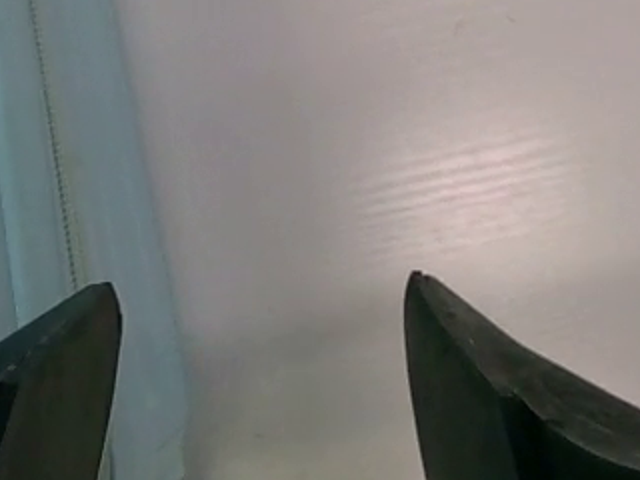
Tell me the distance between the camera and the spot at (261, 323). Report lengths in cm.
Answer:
30.2
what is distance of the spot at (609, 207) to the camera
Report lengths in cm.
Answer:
29.5
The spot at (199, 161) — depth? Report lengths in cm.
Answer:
31.0
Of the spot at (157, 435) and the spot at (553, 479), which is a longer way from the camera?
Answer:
spot at (157, 435)
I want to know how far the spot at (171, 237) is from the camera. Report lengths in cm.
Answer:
30.7
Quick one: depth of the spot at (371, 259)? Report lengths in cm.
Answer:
30.1
